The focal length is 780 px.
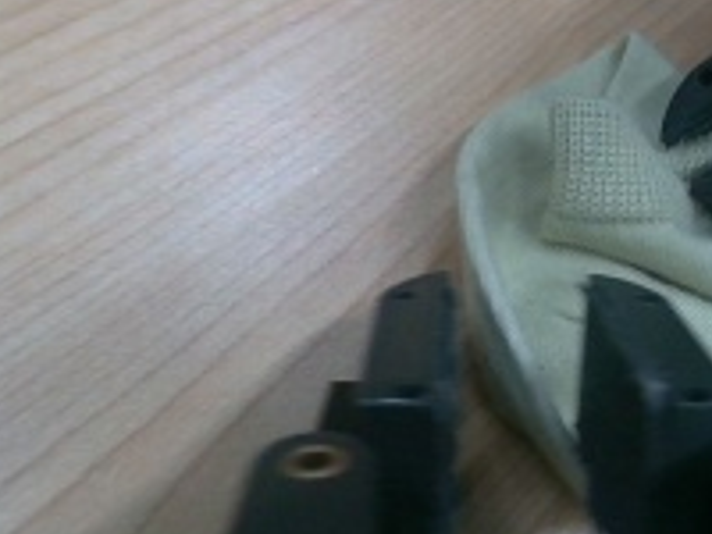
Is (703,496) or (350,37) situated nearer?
(703,496)

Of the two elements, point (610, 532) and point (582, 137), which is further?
point (582, 137)

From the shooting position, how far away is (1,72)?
4.93 inches

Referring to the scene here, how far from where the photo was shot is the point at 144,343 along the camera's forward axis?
10.7 cm

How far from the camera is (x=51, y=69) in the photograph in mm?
127

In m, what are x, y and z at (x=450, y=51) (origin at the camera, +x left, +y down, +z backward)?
(-0.018, -0.040, -0.148)

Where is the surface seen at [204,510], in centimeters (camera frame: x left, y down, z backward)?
(1.9, 3.0, -9.7)

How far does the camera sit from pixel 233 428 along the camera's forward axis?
10.3 cm

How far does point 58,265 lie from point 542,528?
0.076m

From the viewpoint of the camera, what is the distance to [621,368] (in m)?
0.077

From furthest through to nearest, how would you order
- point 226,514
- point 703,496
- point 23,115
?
point 23,115 > point 226,514 > point 703,496

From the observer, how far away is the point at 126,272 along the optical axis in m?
0.112

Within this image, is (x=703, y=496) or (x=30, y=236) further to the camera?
(x=30, y=236)

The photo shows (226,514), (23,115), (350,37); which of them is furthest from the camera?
(350,37)

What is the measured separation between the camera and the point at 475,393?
0.100 metres

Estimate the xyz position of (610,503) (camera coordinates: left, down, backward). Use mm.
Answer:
(-28, 26, -80)

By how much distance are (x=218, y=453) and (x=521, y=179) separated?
0.056 meters

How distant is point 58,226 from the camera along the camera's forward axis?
0.374 ft

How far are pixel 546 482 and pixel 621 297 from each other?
0.033 m

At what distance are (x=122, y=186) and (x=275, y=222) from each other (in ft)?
0.074

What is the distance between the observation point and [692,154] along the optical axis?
0.410 feet

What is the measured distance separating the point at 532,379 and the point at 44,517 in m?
0.060

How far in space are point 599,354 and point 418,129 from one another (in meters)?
0.064
